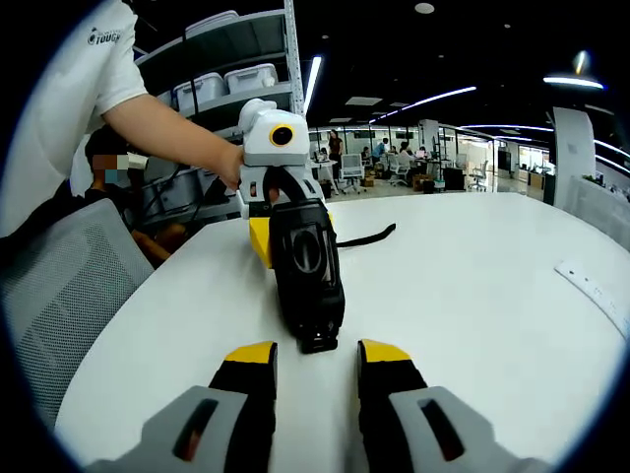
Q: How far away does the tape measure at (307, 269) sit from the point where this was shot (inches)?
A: Around 5.1 in
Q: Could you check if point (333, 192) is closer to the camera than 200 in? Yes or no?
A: Yes
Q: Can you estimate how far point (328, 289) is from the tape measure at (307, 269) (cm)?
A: Around 1.9 cm
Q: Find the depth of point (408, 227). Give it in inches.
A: Around 12.4 in
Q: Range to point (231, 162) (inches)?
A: Around 10.2 in
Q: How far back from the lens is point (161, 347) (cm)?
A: Around 12.4 cm
